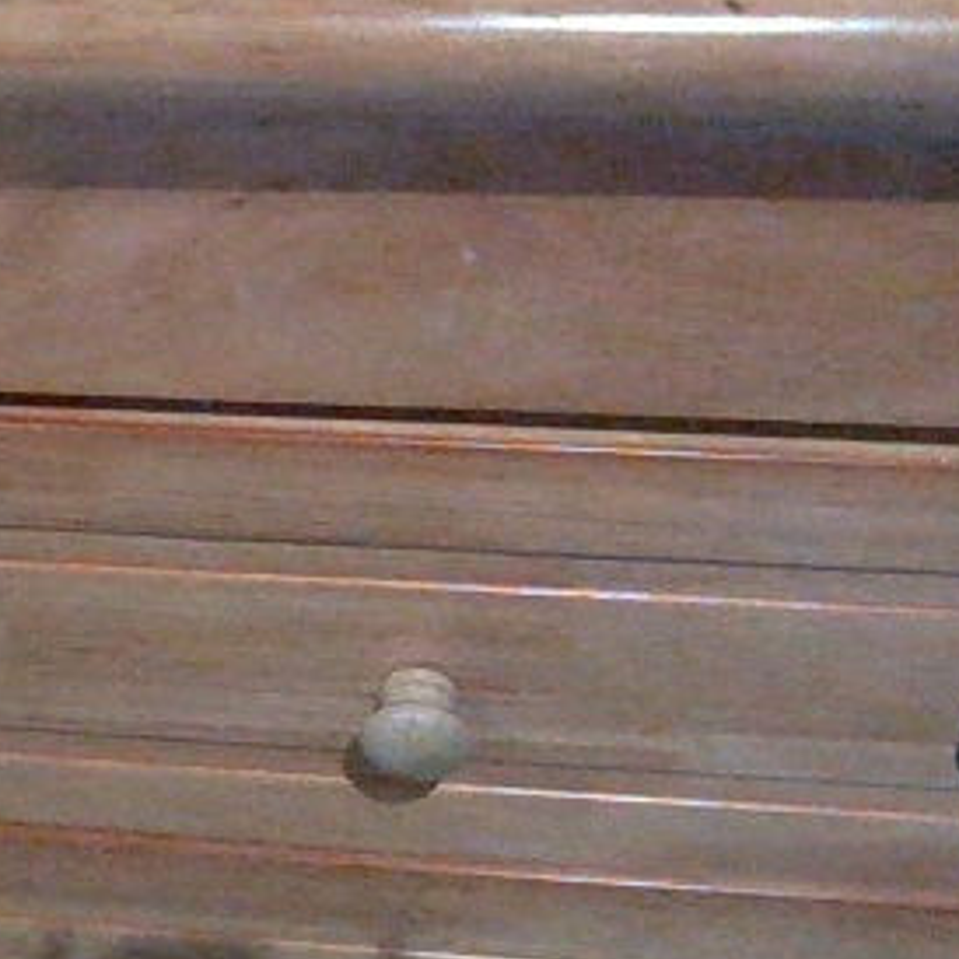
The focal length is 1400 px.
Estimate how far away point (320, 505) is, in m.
0.31
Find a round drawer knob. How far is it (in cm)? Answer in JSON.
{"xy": [414, 740], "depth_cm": 33.7}
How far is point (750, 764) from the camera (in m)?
0.35
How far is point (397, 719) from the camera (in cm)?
33.7
